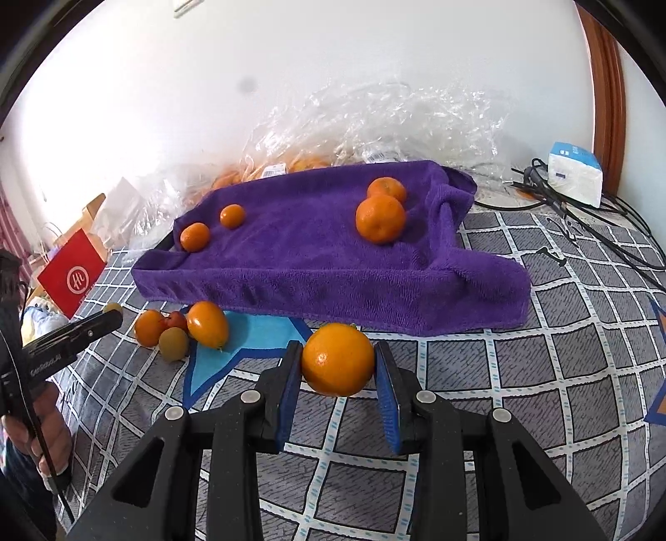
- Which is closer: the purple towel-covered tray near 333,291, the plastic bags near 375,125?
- The purple towel-covered tray
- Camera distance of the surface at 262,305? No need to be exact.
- Approx. 0.18 m
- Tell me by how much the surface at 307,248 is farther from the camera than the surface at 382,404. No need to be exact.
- Approx. 0.15 m
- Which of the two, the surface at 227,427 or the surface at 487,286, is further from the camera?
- The surface at 487,286
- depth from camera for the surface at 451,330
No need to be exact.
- Approx. 0.14 m
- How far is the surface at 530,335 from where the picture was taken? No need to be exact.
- Approx. 0.12 m
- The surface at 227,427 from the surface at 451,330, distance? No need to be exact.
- Approx. 0.13 m
